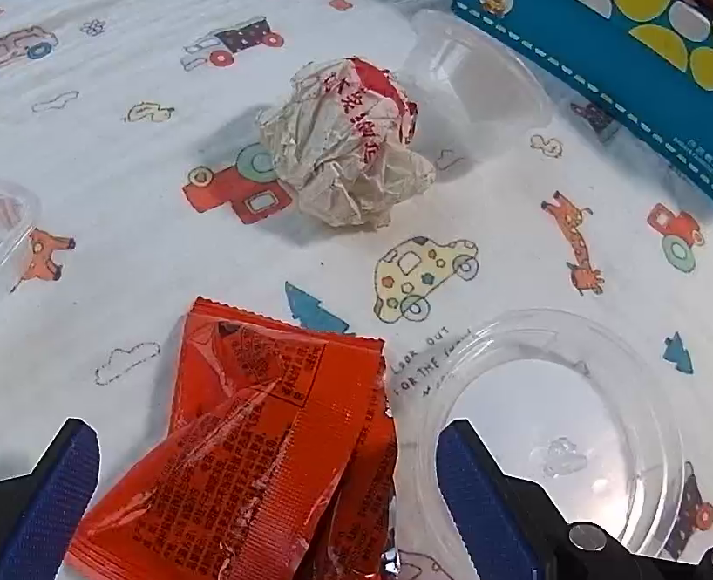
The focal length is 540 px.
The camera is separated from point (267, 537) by 114 mm.
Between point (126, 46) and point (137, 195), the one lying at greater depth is point (126, 46).
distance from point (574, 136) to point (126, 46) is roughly 228 mm
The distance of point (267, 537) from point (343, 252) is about 104 mm.
